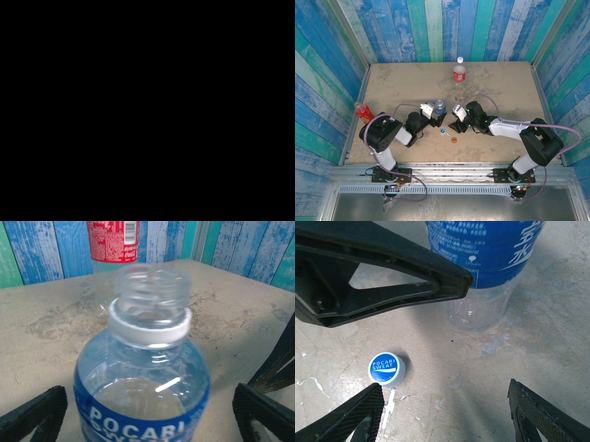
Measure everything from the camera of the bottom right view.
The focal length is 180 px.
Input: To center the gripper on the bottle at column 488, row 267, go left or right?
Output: Right
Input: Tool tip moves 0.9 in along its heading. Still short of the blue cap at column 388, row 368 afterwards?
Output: Yes
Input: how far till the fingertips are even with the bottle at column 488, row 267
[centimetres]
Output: 2.2 cm
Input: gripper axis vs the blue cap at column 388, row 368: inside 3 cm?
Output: No
